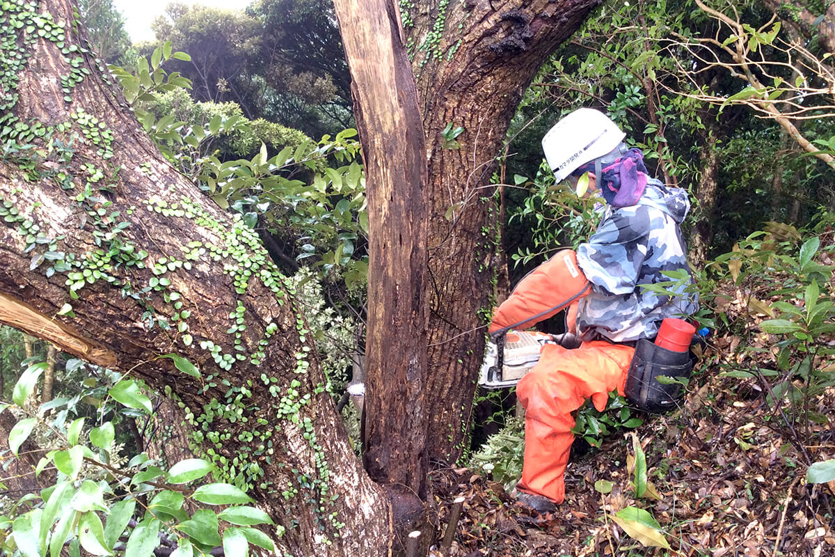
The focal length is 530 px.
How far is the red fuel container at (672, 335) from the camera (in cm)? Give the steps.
Opposite edges: (659, 328), (692, 341)
Actual size ≈ 16.4 cm
Size in pixels = √((692 − 659)² + (341 − 328)²) = 35 px
Distance = focal length × actual size / size in pixels = 530 × 16.4 / 35 = 248.3 cm
